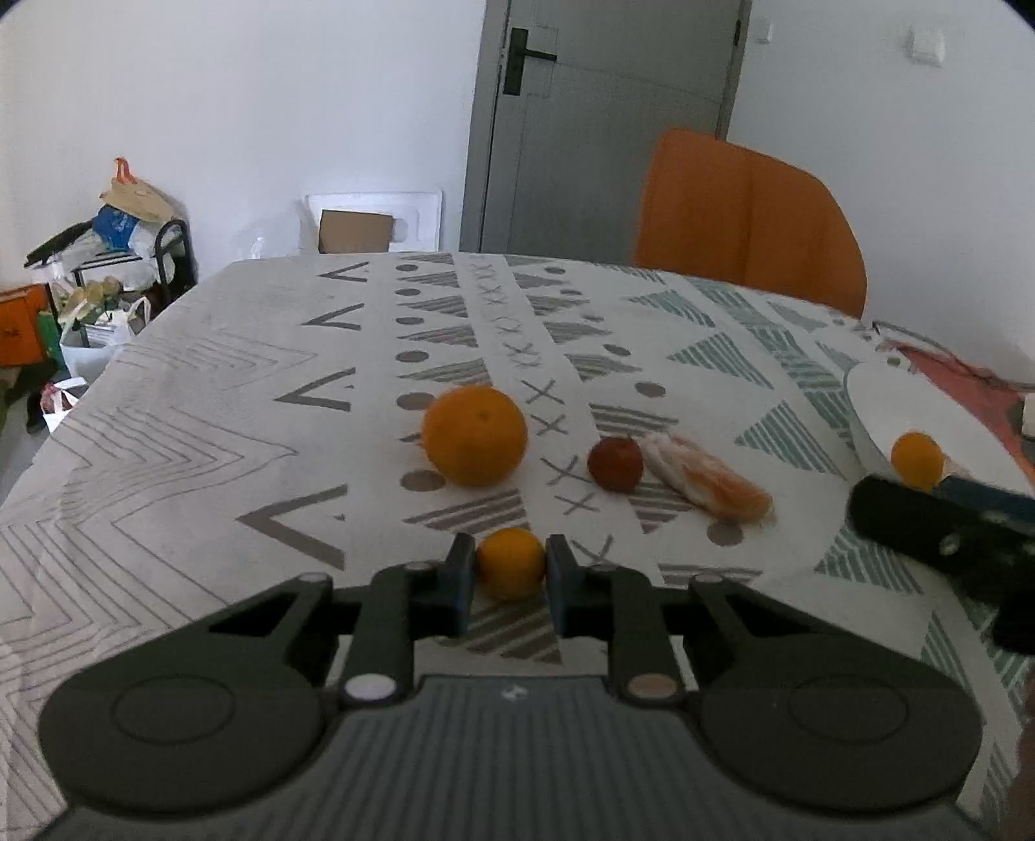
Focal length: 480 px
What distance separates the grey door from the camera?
Depth: 132.2cm.

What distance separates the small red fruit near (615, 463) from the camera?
Depth: 20.1cm.

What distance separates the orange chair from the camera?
Depth: 66.9cm.

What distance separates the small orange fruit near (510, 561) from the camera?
Depth: 13.3cm.

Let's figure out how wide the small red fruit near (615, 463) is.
2.5cm

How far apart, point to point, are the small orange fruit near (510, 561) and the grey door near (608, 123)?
Estimated: 161.6cm.

